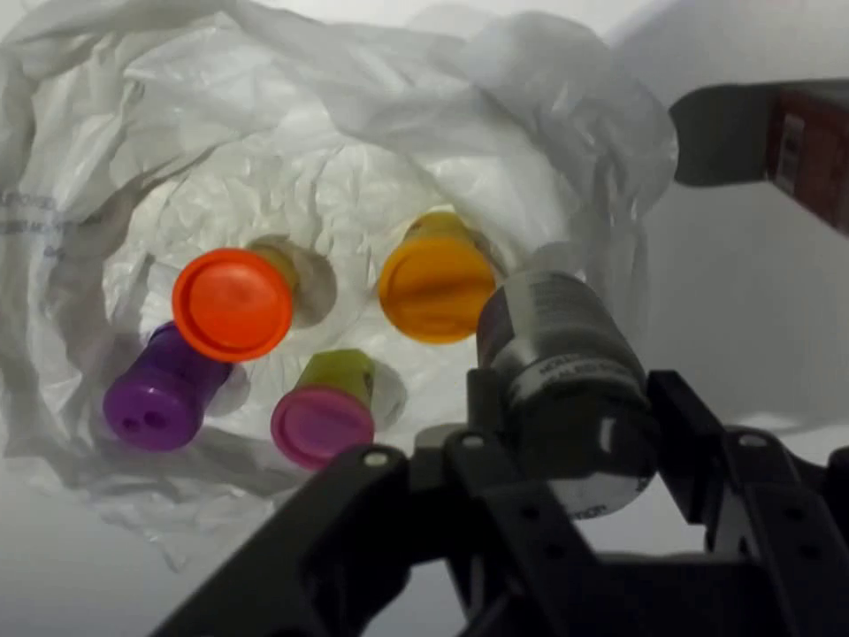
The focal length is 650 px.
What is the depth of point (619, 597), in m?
0.077
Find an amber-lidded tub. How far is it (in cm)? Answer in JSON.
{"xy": [437, 288], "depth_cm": 28.2}
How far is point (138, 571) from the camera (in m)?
0.463
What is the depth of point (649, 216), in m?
0.314
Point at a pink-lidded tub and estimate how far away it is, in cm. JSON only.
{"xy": [321, 424], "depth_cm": 32.0}
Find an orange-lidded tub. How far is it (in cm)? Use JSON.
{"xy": [234, 303], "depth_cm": 28.5}
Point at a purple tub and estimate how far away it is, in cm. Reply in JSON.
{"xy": [162, 388], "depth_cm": 30.6}
